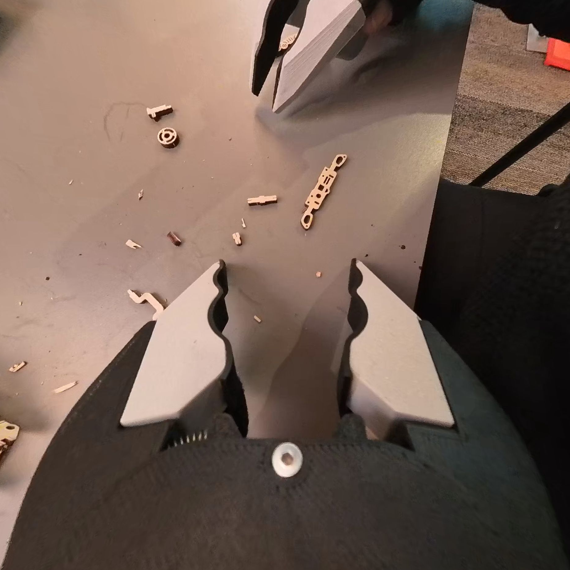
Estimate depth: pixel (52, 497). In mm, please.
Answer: 48
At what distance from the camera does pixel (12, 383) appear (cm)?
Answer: 14.3
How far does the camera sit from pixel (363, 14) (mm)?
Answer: 122
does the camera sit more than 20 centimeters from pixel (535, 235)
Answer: No.
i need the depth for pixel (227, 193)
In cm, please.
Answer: 16.3
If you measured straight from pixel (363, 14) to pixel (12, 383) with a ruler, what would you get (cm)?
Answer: 27.1
